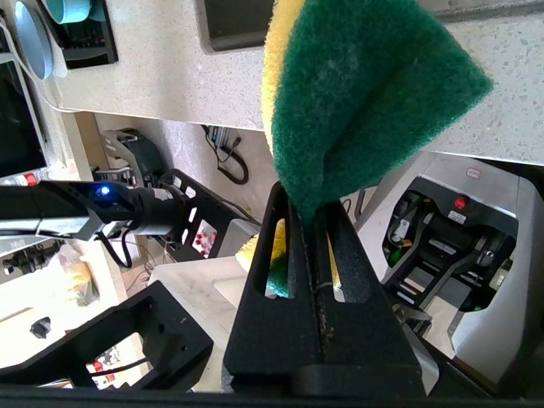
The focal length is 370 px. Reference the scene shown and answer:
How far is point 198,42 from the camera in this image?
499 millimetres

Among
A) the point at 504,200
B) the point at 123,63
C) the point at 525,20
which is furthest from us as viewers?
the point at 504,200

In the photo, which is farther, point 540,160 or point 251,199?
point 251,199

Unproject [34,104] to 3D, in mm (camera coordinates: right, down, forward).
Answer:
(-830, -347, 1240)

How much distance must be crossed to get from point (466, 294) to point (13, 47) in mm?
1591

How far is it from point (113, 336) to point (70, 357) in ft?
0.120

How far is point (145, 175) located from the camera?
7.813 feet

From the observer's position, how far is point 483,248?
0.990 meters

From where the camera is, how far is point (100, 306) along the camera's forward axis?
1567mm

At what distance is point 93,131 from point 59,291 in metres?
2.020

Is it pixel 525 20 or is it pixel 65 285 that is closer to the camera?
pixel 525 20

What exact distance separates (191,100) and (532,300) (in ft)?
3.047

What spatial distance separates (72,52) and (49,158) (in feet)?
1.971

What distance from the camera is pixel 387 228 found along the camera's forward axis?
1128 mm

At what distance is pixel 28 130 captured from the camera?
1.239m

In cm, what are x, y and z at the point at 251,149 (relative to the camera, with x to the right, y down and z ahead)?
(-10.4, -27.7, 182.4)

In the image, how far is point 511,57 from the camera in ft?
0.820

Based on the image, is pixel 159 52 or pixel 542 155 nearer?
pixel 542 155

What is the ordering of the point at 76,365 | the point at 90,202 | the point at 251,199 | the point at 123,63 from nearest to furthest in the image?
the point at 76,365
the point at 90,202
the point at 123,63
the point at 251,199

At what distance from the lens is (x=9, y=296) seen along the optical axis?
9.469ft

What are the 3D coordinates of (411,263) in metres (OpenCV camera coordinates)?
(0.389, 0.165, 1.015)

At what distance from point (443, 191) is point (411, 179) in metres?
0.093

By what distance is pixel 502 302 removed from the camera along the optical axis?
923 mm
